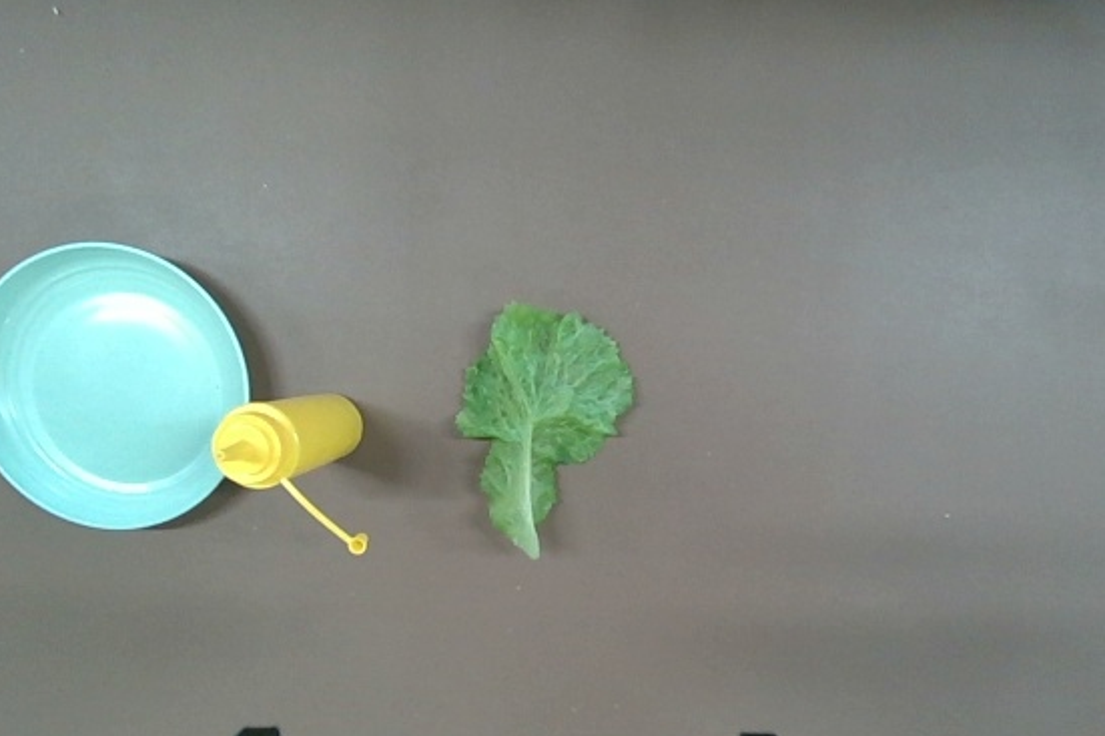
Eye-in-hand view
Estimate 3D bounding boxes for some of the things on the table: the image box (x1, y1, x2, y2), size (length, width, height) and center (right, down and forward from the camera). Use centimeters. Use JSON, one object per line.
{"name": "yellow squeeze bottle", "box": [213, 393, 369, 556], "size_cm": [10.1, 4.4, 15.8], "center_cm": [-14.4, 6.7, 48.5]}
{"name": "green lettuce leaf", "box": [455, 303, 634, 558], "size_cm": [15.1, 10.7, 3.5], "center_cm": [-1.6, 3.4, 54.2]}

